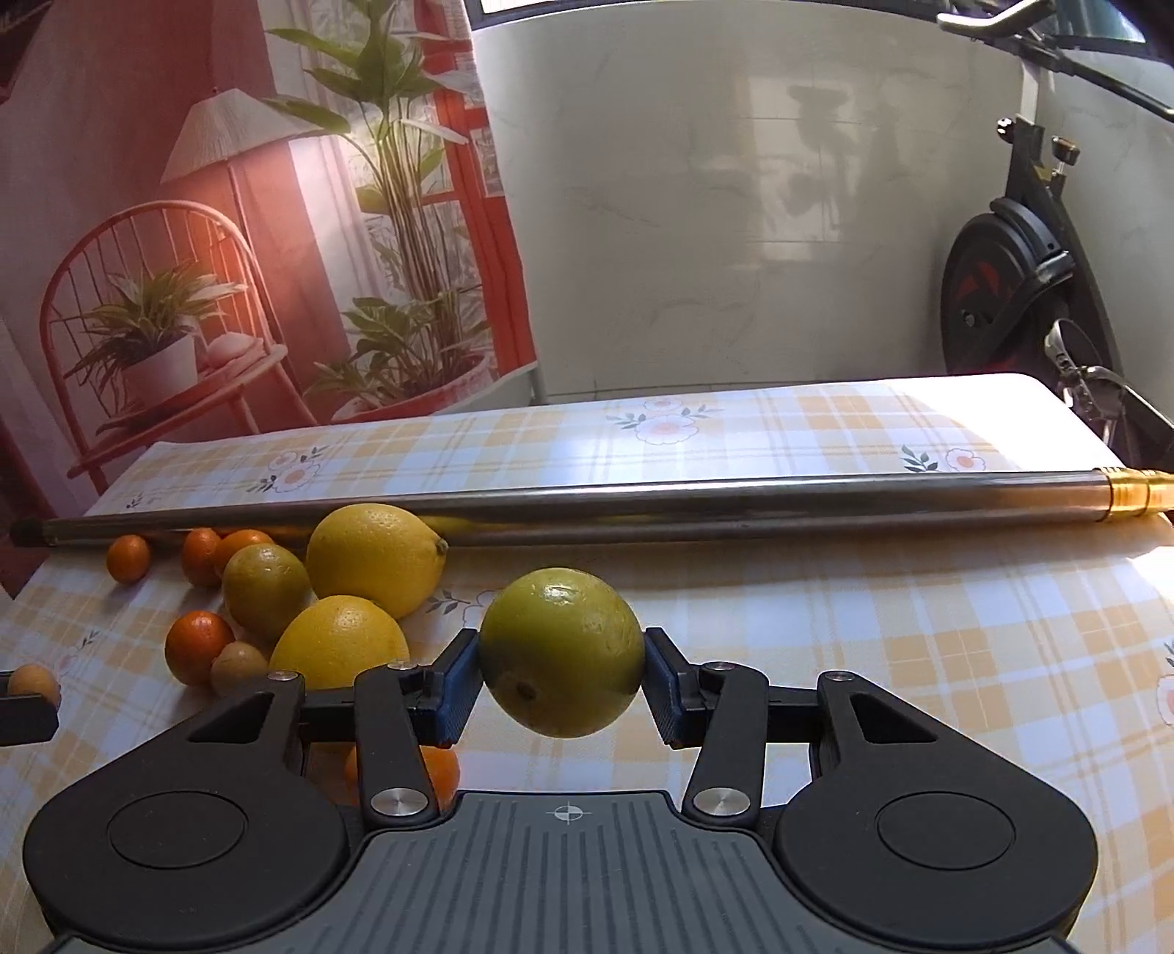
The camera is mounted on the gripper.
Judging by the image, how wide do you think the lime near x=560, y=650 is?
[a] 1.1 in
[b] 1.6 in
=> [b]
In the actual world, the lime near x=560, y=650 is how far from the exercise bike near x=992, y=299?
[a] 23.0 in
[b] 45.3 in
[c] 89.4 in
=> [b]
